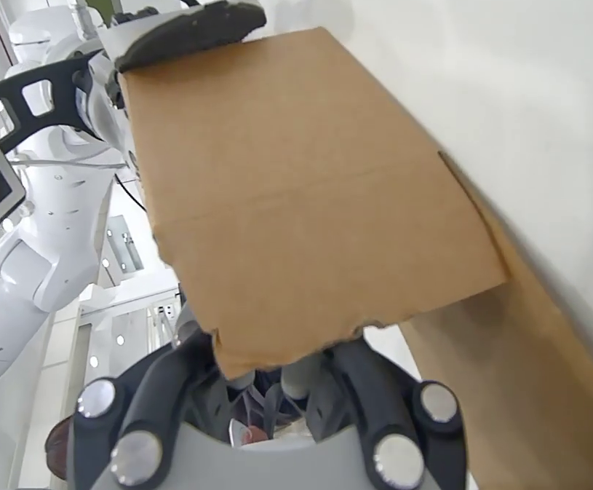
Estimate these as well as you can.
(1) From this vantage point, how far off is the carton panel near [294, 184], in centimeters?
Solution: 9.5 cm
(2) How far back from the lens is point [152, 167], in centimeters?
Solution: 9.7 cm
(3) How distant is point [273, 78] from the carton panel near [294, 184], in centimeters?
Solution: 4.7 cm
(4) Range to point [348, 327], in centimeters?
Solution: 8.1 cm
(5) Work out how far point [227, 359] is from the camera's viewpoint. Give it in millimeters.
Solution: 77 mm
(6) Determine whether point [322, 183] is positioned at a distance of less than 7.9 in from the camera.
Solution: Yes
